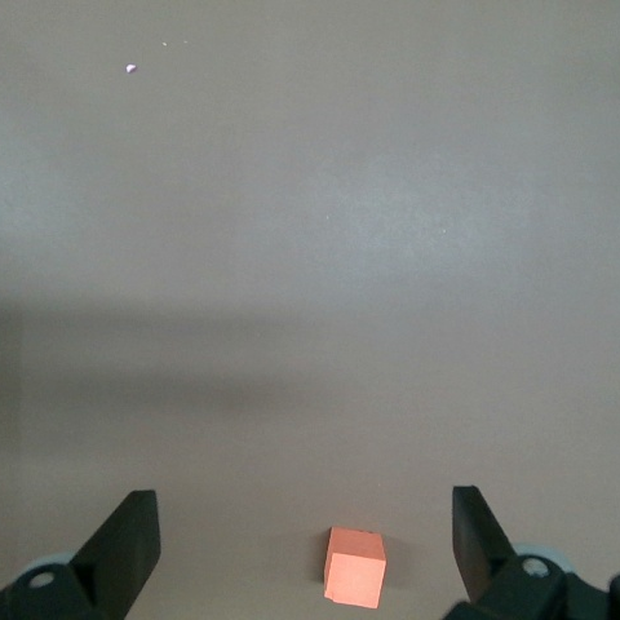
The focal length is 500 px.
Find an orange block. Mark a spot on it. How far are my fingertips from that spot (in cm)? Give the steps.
Where the fingertips would meet: at (307, 494), depth ≈ 16.4 cm
Orange block: at (355, 561), depth ≈ 56.1 cm
Forward = object depth - fingertip depth = 56.1 - 16.4 = 39.7 cm
Right of the fingertips ≈ 2.8 cm
Down from the fingertips ≈ 22.2 cm
Straight-line distance = √(forward² + right² + down²) = √(39.7² + 2.8² + 22.2²) = 45.6 cm
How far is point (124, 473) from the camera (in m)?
0.595
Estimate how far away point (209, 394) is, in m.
0.589
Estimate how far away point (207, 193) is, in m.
0.564
